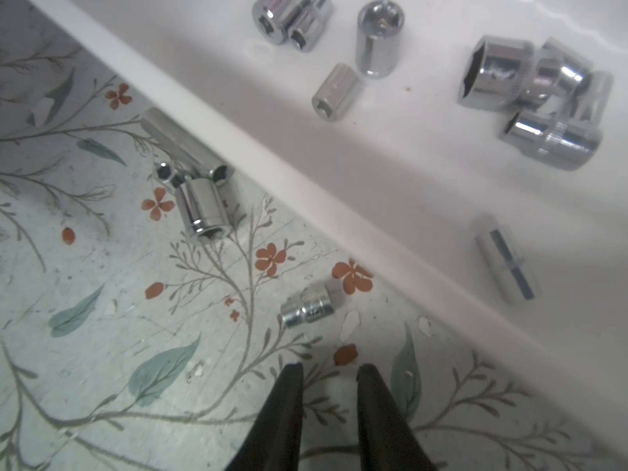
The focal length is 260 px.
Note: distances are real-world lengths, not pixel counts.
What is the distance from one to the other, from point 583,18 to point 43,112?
26.8 centimetres

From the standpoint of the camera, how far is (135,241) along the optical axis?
0.406 ft

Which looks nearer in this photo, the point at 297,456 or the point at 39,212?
the point at 297,456

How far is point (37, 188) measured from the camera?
0.443 feet

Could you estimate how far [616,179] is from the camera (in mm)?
101

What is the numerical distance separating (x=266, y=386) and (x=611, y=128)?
17.6cm

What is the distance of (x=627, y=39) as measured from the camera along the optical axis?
0.104 m

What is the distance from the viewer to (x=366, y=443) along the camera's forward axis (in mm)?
80

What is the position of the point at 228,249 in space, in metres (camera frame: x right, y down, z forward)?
(-0.037, 0.005, 0.118)

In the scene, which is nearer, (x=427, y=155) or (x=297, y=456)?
(x=297, y=456)

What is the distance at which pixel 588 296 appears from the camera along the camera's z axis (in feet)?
0.310

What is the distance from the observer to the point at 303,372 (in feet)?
0.341

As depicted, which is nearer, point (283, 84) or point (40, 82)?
point (283, 84)

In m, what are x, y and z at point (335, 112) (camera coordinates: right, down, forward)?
(0.010, -0.051, 0.115)

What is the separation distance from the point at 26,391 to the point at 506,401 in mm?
187

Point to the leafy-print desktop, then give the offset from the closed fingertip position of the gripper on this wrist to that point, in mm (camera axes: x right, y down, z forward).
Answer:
(117, 346), offset (-87, -6, 18)

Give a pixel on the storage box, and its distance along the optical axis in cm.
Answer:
[403,195], 11.2 cm

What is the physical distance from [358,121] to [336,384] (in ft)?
0.344

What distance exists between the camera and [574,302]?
9.5 centimetres
